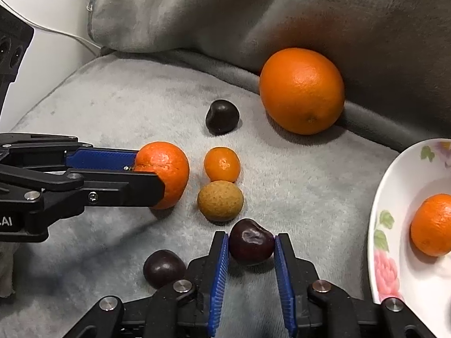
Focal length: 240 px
If the photo were rotated a quarter turn clockwise, would the big orange at [302, 94] end up nearer the bottom or top?
Bottom.

Which half of the picture (left or right) would you mask so that the part of the flowered plate at [403, 268] disappears?
Right.

For a grab at the centre of this view, which way should the robot correct to get the flowered plate at [403, 268], left or right?
Right.

If this photo were placed immediately to the right of another photo, would the big orange at [302, 94] be closer to the join than to this photo's outer edge?
No.

